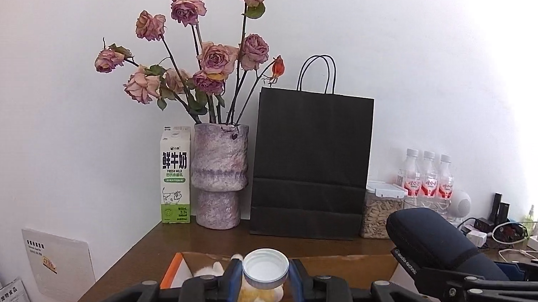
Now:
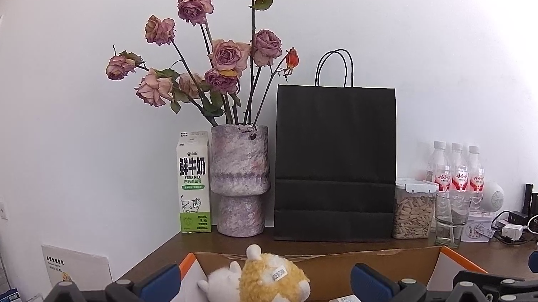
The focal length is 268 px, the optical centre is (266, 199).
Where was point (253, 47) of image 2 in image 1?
[241, 51]
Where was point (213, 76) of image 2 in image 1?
[201, 79]
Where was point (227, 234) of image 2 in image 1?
[206, 226]
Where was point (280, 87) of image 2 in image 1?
[263, 89]
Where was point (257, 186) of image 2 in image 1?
[235, 183]
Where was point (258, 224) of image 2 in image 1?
[235, 217]
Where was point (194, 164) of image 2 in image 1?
[176, 158]
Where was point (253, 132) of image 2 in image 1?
[234, 132]
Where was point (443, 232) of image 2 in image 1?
hidden
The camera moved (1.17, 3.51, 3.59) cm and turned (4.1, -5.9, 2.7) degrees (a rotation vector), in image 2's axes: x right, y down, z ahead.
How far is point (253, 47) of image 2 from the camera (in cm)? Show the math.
Match in image 1: (241, 51)
Lens distortion: too large to triangulate
Depth by eye ≈ 43.9 cm
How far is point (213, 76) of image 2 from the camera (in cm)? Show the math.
Match in image 1: (201, 79)
Lens distortion: too large to triangulate
Depth by eye ≈ 43.3 cm
